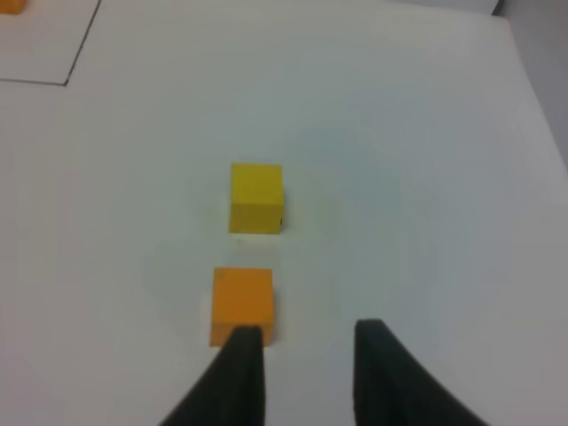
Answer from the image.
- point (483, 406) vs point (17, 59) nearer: Point (483, 406)
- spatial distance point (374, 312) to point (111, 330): 19 cm
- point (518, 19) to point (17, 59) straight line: 58 cm
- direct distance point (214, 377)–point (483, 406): 33 cm
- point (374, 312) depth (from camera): 40 cm
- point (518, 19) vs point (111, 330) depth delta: 32 cm
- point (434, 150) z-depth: 53 cm
